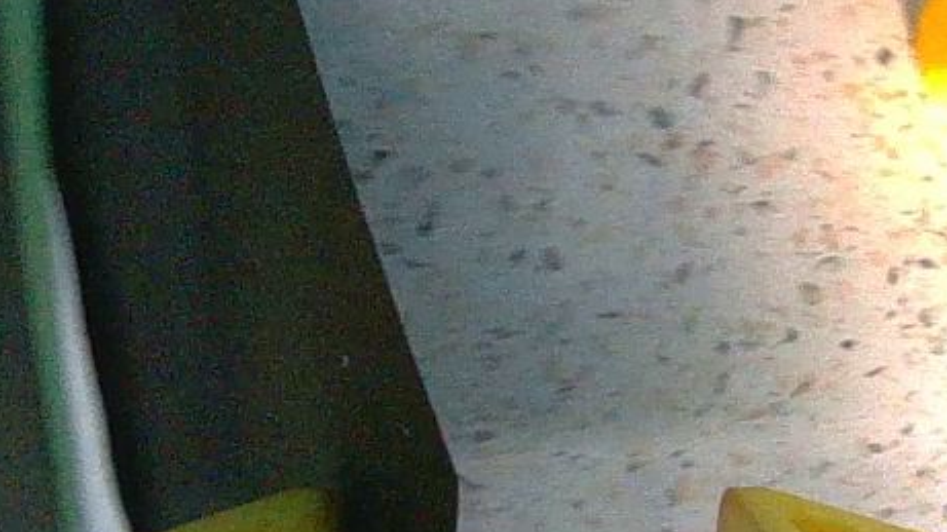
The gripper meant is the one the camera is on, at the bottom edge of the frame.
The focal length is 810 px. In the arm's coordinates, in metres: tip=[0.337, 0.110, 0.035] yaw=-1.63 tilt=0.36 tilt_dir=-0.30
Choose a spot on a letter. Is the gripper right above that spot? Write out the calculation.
Letter: at (44, 204)
Where the gripper would land: (512, 452)
Error right in the image ≈ -0.058 m
Error up in the image ≈ 0.038 m
Image right, in the arm's axes = (cos(yaw), sin(yaw)) = (cos(-1.63), sin(-1.63)) = (-0.059, -0.998)
Image up, in the arm's axes = (-sin(yaw), cos(yaw)) = (0.998, -0.059)
Move = error right × image right + error up × image up = -0.058 × (-0.059, -0.998) + 0.038 × (0.998, -0.059) = (0.041, 0.056) m
Goal = tip + move = (0.337, 0.110) + (0.041, 0.056) = (0.378, 0.166) m
Distance to move = √(0.041² + 0.056²) = 0.069 m
Lined up (within 0.02 m)? 0.069 ≥ 0.02, so no
